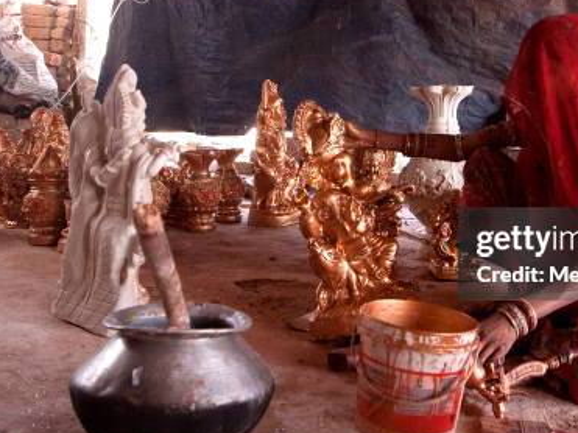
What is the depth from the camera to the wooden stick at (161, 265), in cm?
167.5
